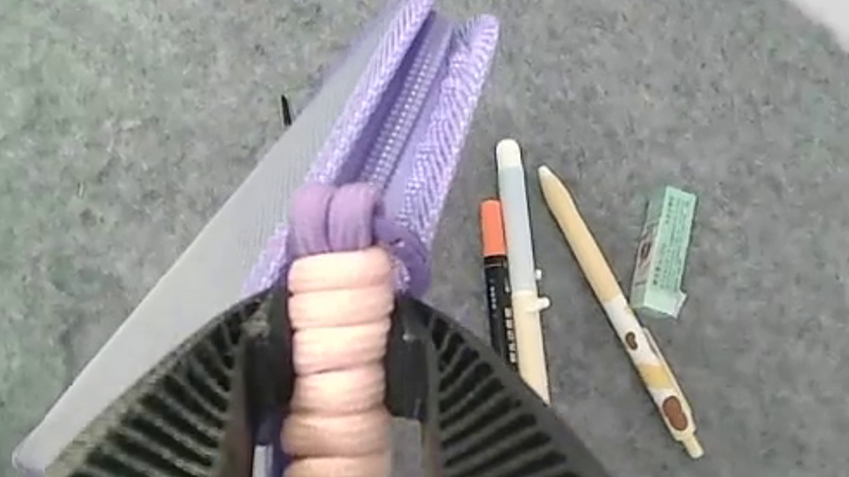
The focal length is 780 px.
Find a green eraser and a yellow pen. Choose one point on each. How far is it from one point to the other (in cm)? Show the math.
Green eraser: pixel (664, 253), depth ≈ 34.9 cm
Yellow pen: pixel (612, 318), depth ≈ 34.8 cm
Gap across the image ≈ 3.7 cm
Depth gap = 34.9 - 34.8 = 0.1 cm
Distance = √(gap across the image² + depth gap²) = √(3.7² + 0.1²) = 3.7 cm
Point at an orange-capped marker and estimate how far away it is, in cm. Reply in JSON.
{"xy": [493, 275], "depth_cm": 34.1}
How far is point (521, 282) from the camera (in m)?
0.340
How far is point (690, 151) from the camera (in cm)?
37.7
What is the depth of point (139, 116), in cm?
33.2
